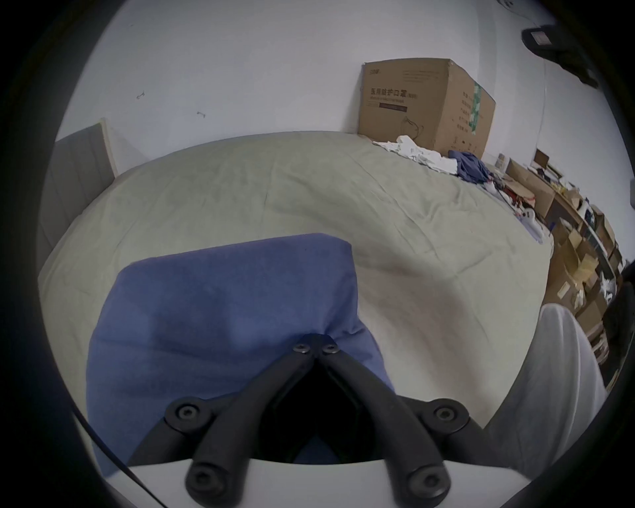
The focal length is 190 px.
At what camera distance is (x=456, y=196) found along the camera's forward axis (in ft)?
1.26

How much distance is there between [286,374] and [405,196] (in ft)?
1.17

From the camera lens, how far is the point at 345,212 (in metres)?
0.26

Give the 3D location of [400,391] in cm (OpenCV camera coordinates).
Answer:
(6.1, 10.1, 10.6)

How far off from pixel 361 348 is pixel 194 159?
2.270ft

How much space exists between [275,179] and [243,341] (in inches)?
12.02

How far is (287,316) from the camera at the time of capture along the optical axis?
11.8 cm

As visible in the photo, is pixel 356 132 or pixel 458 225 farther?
pixel 356 132

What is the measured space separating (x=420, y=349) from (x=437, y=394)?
0.140 ft

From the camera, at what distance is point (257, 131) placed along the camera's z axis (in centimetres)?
84.0

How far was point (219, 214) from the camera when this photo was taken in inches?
9.61

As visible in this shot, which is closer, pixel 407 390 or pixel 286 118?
pixel 407 390

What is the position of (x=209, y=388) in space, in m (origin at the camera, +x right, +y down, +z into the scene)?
(-0.075, 0.094, 0.095)

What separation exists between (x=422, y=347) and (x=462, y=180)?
0.70 meters

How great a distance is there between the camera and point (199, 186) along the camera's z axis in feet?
1.05

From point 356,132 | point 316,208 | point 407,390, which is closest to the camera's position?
point 407,390

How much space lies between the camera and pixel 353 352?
120 millimetres

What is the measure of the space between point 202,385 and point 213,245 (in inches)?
5.93

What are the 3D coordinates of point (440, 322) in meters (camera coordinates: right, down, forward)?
(0.115, 0.064, 0.145)

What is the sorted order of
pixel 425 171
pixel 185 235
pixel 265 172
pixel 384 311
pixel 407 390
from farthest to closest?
pixel 425 171 → pixel 265 172 → pixel 185 235 → pixel 384 311 → pixel 407 390

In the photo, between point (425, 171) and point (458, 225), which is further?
point (425, 171)

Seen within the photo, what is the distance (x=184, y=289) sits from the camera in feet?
0.36

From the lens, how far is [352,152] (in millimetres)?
552
